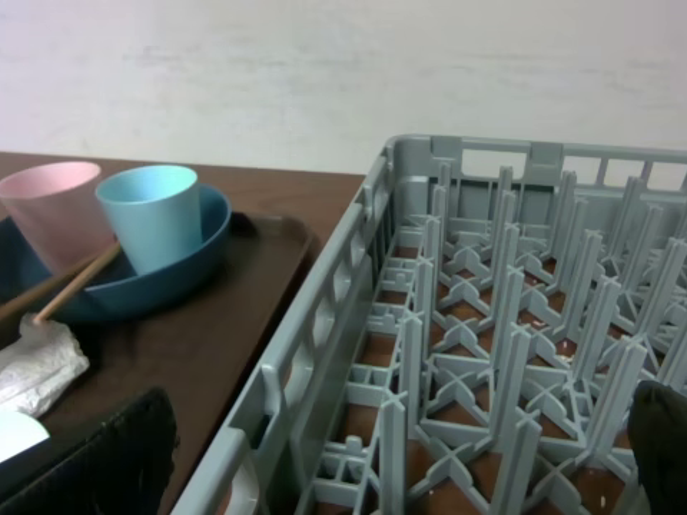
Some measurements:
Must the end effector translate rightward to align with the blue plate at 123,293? No.
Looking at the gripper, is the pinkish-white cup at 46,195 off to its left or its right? left
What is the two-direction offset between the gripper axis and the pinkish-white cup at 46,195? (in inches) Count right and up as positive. (-10.4, -1.3)
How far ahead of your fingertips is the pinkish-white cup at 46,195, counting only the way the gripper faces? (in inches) 10.4
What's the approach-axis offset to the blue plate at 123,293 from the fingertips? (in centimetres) 22.2
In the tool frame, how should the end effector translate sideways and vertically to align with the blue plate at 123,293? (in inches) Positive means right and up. (-7.7, -3.7)
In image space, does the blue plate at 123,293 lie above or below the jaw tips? Above.
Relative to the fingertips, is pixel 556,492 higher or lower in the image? Lower.
